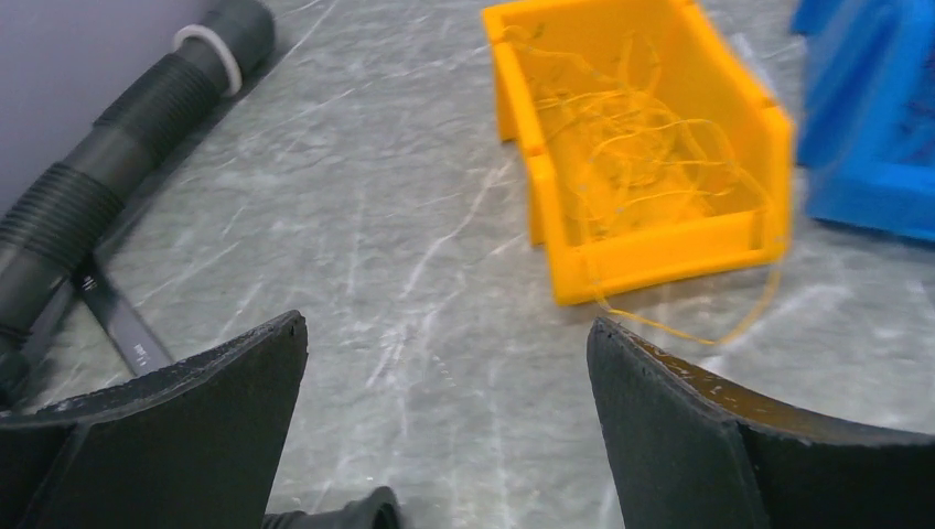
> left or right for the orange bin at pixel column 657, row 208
right
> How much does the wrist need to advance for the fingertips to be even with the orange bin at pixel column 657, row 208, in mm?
130 millimetres
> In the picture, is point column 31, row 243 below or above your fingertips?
above
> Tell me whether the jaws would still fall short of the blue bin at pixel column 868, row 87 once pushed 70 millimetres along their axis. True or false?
true
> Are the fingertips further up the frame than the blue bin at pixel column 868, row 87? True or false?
false
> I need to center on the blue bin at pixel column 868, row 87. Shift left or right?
right
